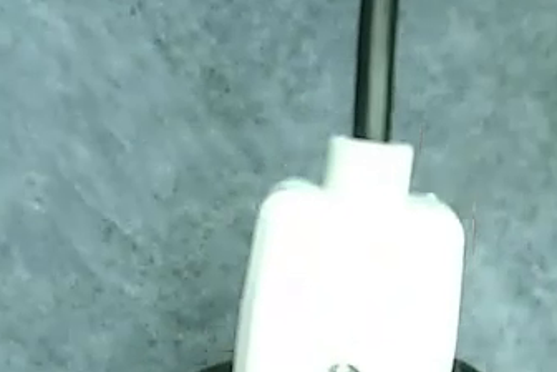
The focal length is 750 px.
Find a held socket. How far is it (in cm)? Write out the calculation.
Location: (340, 279)
Edges: (237, 324), (454, 349)
Size in pixels = √((454 − 237)² + (349 − 324)²) = 218 px
Real size ≈ 3.3 cm
Distance from the camera = focal length × real size / size in pixels = 750 × 3.3 / 218 = 11.4 cm
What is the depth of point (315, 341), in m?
0.11
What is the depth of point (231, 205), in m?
0.17
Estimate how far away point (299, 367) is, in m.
0.11
